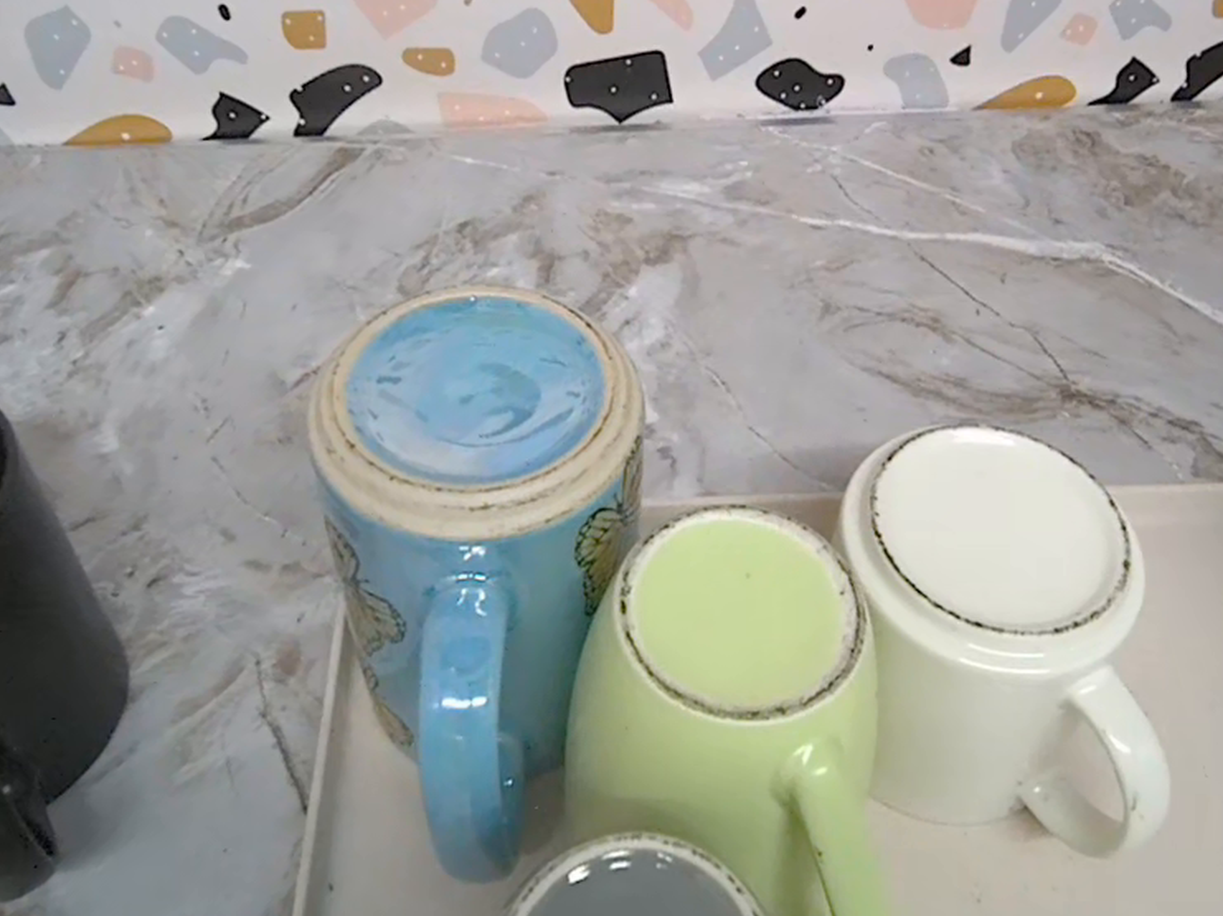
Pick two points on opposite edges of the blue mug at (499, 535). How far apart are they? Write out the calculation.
Actual size ≈ 13.5 cm
Edges: (447, 293), (553, 778)
Apparent size = √((553 - 447)² + (778 - 293)²) = 496 px
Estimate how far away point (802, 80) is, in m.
0.609
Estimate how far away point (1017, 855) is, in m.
0.324
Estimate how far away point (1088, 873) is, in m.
0.321
